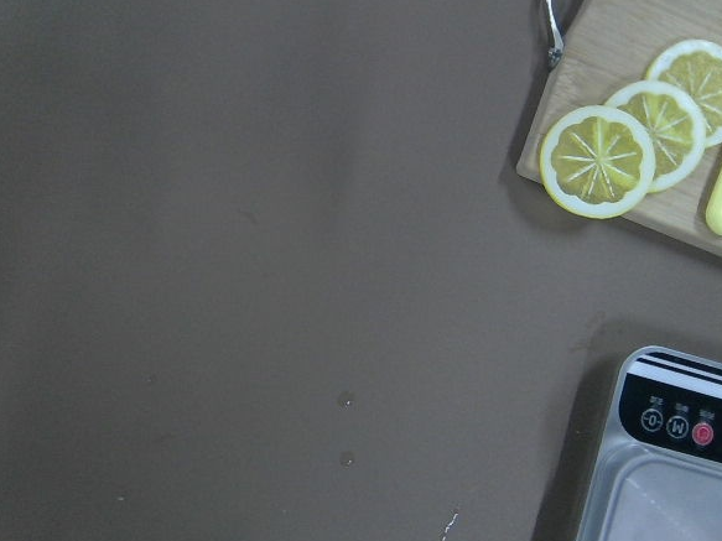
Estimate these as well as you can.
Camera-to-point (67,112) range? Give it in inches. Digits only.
12.0
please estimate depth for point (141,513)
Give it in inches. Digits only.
11.9
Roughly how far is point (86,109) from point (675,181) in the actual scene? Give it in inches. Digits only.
12.3
